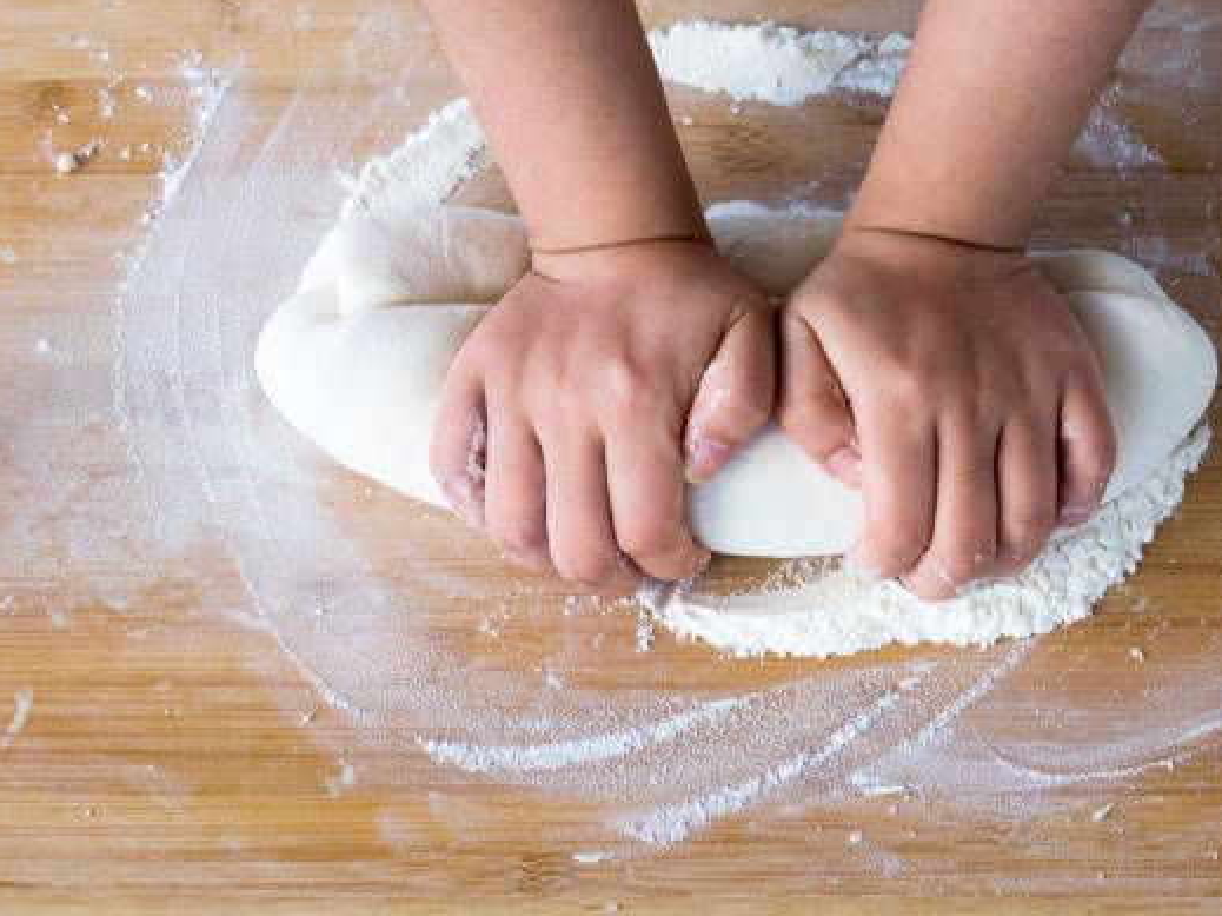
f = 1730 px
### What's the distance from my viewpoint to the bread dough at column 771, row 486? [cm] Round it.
64cm.

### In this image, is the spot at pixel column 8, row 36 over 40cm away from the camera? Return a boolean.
True

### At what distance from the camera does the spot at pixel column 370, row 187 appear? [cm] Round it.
75cm.

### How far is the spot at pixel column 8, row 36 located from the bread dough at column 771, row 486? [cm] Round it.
42cm.

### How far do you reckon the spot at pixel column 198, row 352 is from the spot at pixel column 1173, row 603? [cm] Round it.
41cm.

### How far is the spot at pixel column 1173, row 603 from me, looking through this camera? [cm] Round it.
69cm.

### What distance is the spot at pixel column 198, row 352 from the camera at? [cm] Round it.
73cm.

